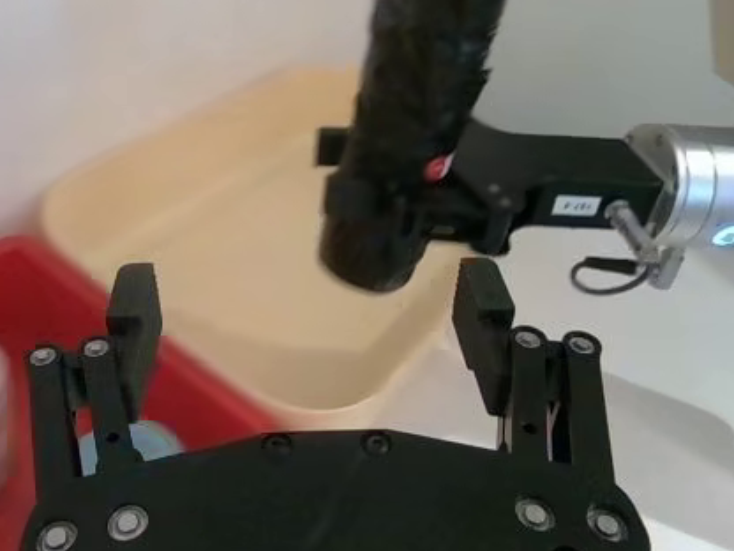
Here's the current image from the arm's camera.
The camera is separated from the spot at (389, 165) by 27 cm.
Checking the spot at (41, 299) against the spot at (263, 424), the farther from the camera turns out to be the spot at (41, 299).
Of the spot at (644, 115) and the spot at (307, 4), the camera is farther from the spot at (644, 115).
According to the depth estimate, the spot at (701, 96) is 99 cm from the camera.
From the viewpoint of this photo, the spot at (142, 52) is 45 cm away.
